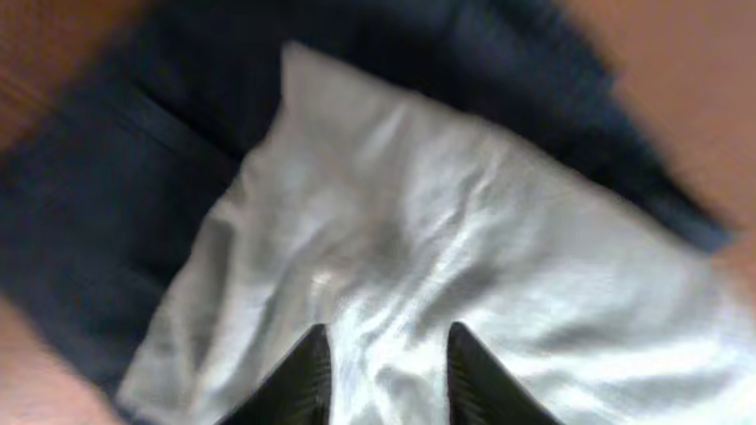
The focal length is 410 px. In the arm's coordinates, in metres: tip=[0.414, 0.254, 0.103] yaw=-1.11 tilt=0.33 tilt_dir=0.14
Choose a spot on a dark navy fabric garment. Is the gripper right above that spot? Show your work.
Dark navy fabric garment: pixel (106, 188)
Spot straight below the gripper: (368, 242)
Error right in the image ~ -0.106 m
Error up in the image ~ 0.027 m
Image right, in the arm's axes = (cos(yaw), sin(yaw)) = (cos(-1.11), sin(-1.11)) = (0.445, -0.896)
Image up, in the arm's axes = (-sin(yaw), cos(yaw)) = (0.896, 0.445)
Move = error right * image right + error up * image up = -0.106 * (0.445, -0.896) + 0.027 * (0.896, 0.445) = (-0.023, 0.107) m
Target = tip + move = (0.414, 0.254) + (-0.023, 0.107) = (0.391, 0.361) m
Length of the move = sqrt((-0.023)**2 + 0.107**2) = 0.109 m
Lined up (within 0.02 m)? 0.109 >= 0.02, so no
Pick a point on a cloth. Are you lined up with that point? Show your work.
Cloth: pixel (397, 224)
Spot straight below the gripper: (368, 242)
Error right in the image ~ 0.014 m
Error up in the image ~ 0.009 m
Image right, in the arm's axes = (cos(yaw), sin(yaw)) = (cos(-1.11), sin(-1.11)) = (0.445, -0.896)
Image up, in the arm's axes = (-sin(yaw), cos(yaw)) = (0.896, 0.445)
Move = error right * image right + error up * image up = 0.014 * (0.445, -0.896) + 0.009 * (0.896, 0.445) = (0.014, -0.009) m
Target = tip + move = (0.414, 0.254) + (0.014, -0.009) = (0.428, 0.245) m
Length of the move = sqrt(0.014**2 + (-0.009)**2) = 0.017 m
Lined up (within 0.02 m)? 0.017 < 0.02, so yes
